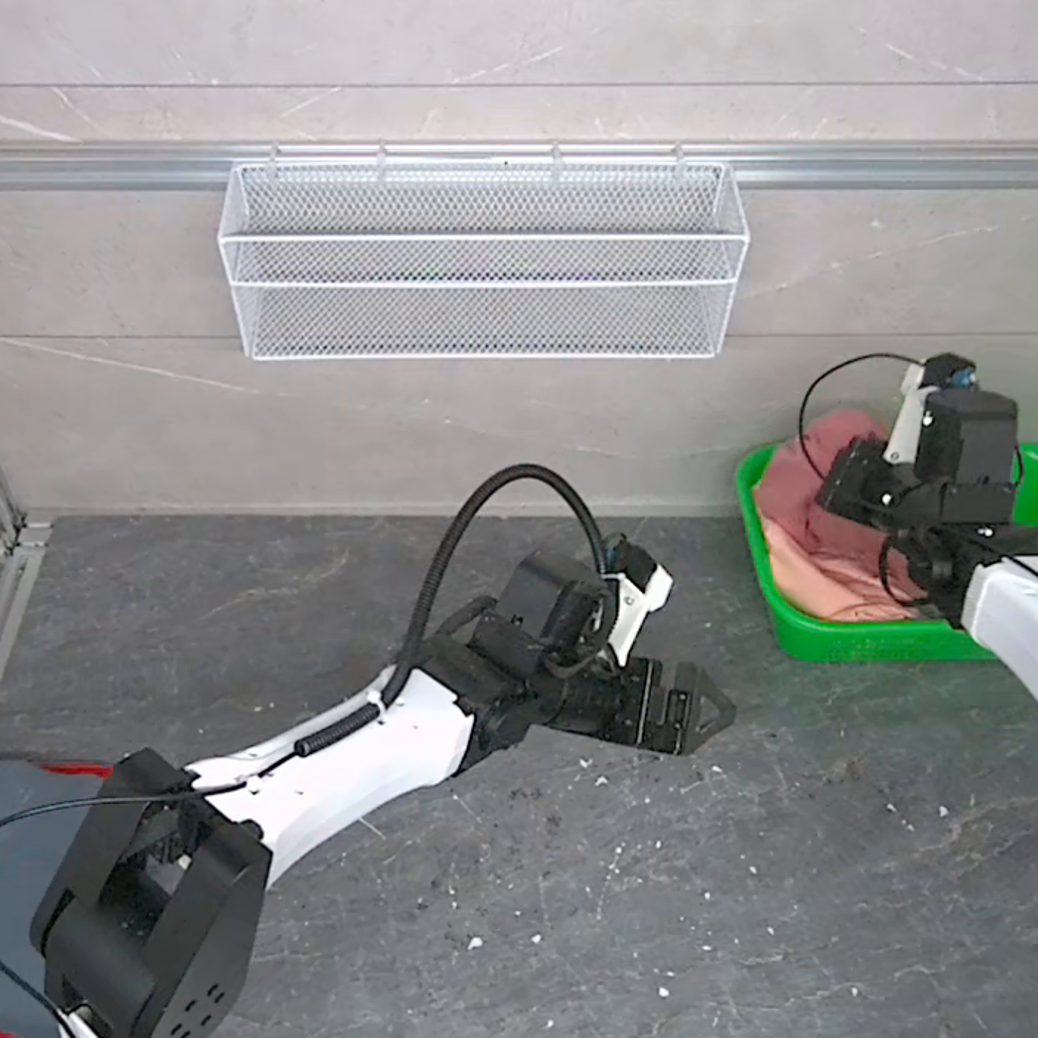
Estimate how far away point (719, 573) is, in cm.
119.1
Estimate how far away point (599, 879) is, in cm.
95.0
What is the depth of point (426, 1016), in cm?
87.5
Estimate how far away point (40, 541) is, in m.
1.232
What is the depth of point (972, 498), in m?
0.743
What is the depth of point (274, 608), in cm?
115.1
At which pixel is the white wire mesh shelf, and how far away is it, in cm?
(408, 276), 95.5 cm
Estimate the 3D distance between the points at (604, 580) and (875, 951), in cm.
41.7
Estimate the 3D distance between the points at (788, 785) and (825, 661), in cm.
15.7
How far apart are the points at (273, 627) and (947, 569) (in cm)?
67.7
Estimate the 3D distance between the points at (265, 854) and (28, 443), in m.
0.861
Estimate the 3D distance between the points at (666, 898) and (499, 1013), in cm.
17.7
